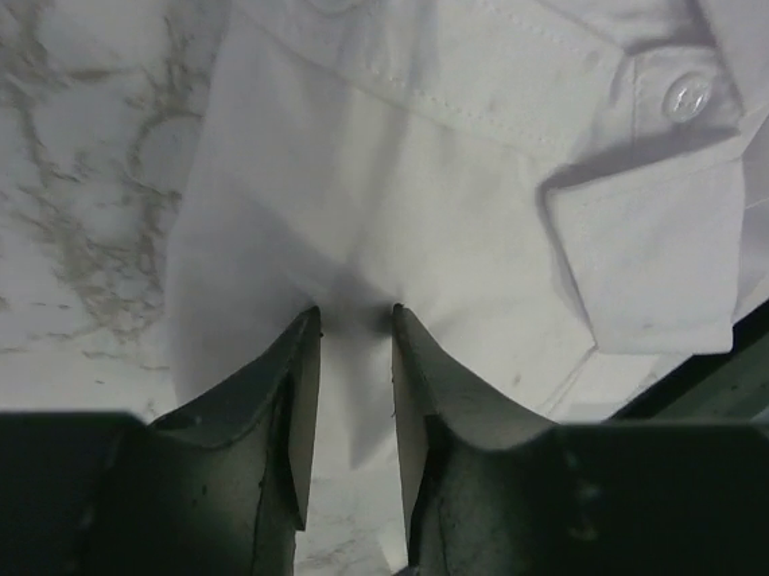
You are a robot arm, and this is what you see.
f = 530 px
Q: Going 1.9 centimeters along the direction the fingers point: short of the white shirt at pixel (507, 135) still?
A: Yes
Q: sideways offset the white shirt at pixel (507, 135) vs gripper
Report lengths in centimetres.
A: Right: 4.2 centimeters
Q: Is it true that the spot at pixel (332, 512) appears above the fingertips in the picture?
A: No
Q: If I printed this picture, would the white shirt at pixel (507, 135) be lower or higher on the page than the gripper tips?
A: Higher
